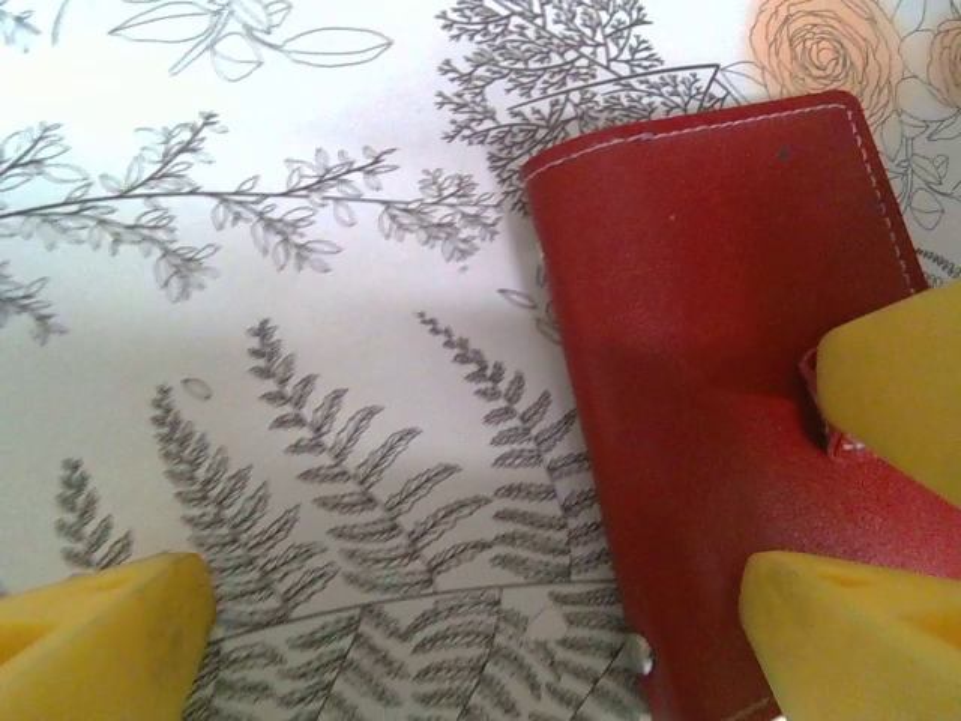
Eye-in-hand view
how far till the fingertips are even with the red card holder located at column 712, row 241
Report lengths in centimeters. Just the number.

3.3

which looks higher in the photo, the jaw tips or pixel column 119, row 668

the jaw tips

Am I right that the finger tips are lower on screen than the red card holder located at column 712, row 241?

yes

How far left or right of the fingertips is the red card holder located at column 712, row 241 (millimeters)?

38 right

